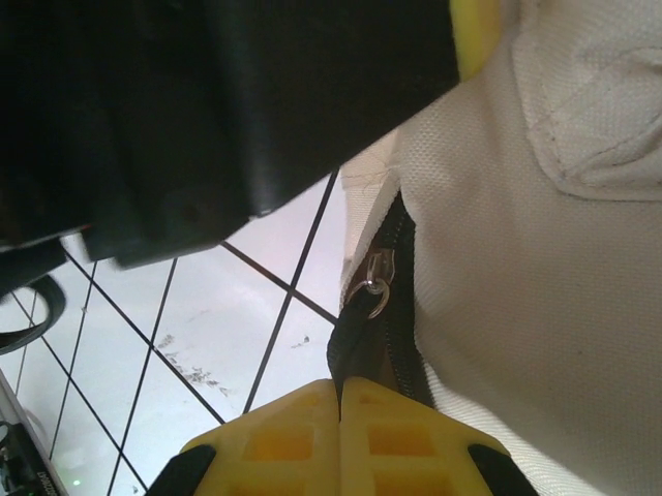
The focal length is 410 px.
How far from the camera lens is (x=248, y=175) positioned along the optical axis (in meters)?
0.059

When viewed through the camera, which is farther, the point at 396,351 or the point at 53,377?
the point at 53,377

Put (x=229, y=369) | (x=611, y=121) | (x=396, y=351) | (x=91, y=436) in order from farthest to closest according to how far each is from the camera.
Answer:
(x=91, y=436) → (x=229, y=369) → (x=396, y=351) → (x=611, y=121)

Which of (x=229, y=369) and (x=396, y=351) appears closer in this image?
(x=396, y=351)

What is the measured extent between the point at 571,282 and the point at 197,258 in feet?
0.696

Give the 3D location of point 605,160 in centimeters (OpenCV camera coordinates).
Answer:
(8.2, -2.7, 12.1)

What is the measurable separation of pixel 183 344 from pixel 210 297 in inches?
1.70

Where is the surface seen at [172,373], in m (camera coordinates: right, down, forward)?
(-0.109, 0.083, 0.279)

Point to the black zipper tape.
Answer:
(363, 351)

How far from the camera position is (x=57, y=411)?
386 millimetres

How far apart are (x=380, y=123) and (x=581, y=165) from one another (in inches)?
3.78

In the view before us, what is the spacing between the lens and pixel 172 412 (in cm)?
27.9

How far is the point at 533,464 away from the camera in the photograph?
0.465 ft

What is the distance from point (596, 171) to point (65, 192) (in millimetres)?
136

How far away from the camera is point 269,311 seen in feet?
0.747

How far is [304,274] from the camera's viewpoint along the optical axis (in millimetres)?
213

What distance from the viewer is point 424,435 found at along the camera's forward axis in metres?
0.069

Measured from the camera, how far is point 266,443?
0.070 meters
